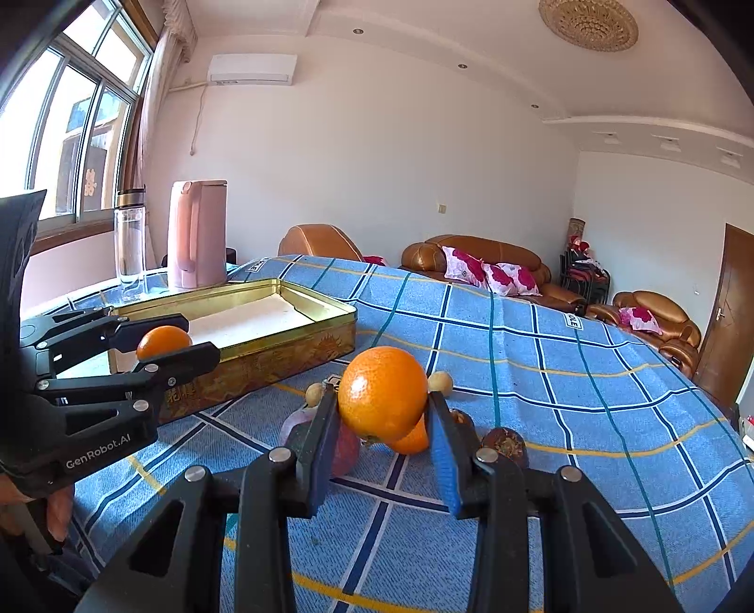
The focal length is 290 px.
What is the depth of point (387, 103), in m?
2.21
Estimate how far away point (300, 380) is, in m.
0.28
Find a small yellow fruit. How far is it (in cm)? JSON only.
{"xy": [441, 382], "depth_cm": 27.7}
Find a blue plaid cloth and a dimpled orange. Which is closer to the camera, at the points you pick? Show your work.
Blue plaid cloth: pixel (593, 399), depth ≈ 28.1 cm
Dimpled orange: pixel (383, 384), depth ≈ 10.4 cm
Comparison: 10.4 < 28.1
Closer to the camera: dimpled orange
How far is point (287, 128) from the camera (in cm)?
203.3
